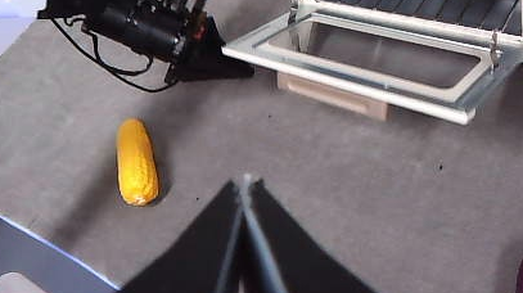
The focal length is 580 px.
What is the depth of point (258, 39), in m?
0.72
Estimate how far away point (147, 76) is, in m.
0.85
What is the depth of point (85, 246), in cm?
69.3
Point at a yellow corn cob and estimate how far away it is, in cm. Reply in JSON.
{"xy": [136, 162], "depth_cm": 69.9}
